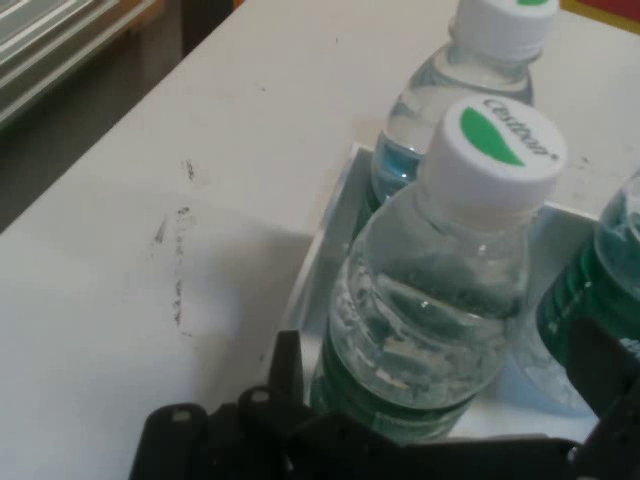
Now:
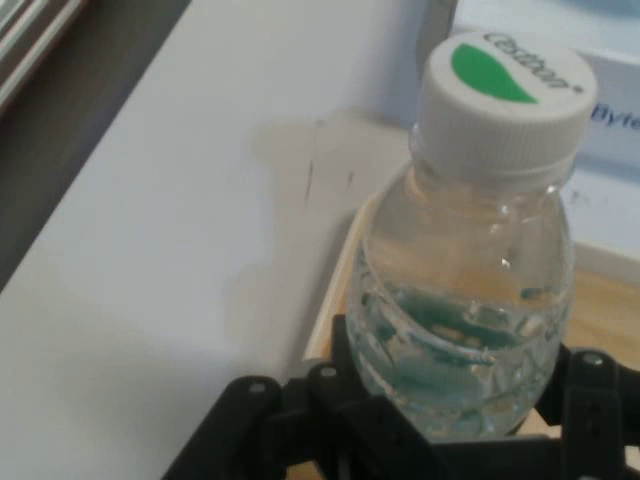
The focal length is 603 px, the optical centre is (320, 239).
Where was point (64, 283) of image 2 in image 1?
out of view
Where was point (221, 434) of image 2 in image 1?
on the gripper
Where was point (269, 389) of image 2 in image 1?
on the gripper
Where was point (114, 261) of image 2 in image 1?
out of view
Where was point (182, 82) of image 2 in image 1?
out of view
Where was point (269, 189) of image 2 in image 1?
out of view
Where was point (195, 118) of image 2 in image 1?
out of view
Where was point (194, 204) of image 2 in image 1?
out of view
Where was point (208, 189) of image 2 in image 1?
out of view
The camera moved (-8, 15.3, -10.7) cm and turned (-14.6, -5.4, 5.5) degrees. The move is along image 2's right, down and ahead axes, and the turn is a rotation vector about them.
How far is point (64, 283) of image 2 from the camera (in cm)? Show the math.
In image 1: out of view, so can't triangulate
Depth by eye ~ 32.0 cm
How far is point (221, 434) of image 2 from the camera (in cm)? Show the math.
In image 1: it moves with the camera, so can't triangulate
Depth by eye ~ 11.5 cm
